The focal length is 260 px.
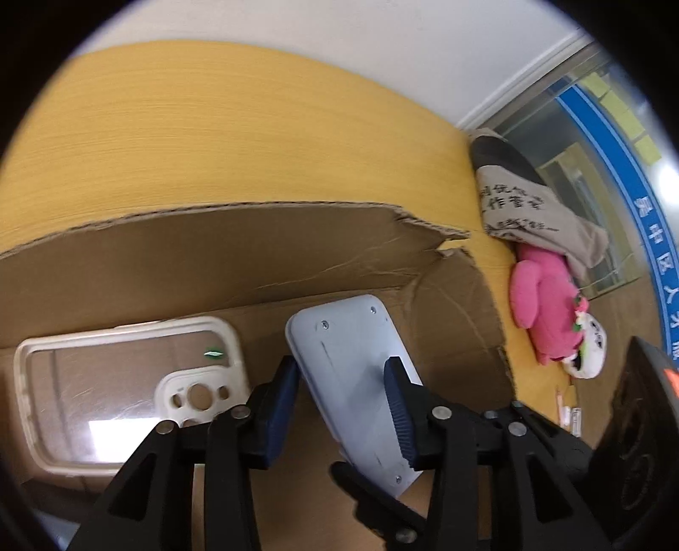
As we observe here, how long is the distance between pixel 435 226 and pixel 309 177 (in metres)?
0.133

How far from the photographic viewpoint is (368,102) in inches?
13.52

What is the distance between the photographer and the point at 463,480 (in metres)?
0.045

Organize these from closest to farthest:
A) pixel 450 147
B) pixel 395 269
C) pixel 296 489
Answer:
pixel 296 489, pixel 395 269, pixel 450 147

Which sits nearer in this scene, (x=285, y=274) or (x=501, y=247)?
(x=285, y=274)

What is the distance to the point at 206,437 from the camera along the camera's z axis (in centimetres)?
6.7

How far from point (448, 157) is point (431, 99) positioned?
226mm

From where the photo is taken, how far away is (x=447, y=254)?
0.548 ft

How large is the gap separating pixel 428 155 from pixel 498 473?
0.425 m

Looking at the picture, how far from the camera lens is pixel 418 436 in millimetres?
68

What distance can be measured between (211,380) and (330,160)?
22.3 cm

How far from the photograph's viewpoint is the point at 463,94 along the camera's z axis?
0.457 metres

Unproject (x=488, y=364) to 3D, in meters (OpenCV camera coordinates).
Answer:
(0.096, 0.049, 0.147)

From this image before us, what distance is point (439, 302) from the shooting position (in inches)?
6.98

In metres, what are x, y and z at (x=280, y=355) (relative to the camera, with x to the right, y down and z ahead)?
(-0.038, 0.040, 0.150)

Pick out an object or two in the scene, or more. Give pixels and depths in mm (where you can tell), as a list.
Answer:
- cream phone case (127, 386)
- printed beige cloth bag (522, 204): 342 mm
- yellow wooden table (211, 127): 181 mm
- pink plush toy (543, 310): 308 mm
- open cardboard box (254, 259): 109 mm

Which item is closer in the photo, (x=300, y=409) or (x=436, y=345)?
(x=300, y=409)

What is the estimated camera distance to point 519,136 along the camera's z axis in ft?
1.732
